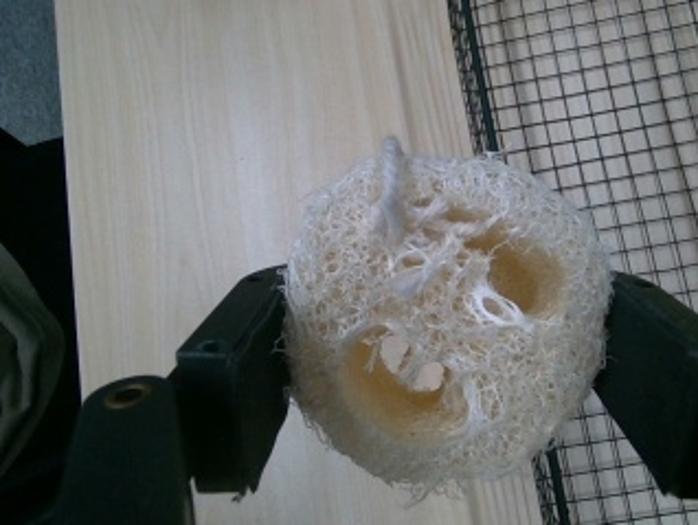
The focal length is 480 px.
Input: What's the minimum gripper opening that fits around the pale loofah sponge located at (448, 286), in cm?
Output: Just about 5.0 centimetres.
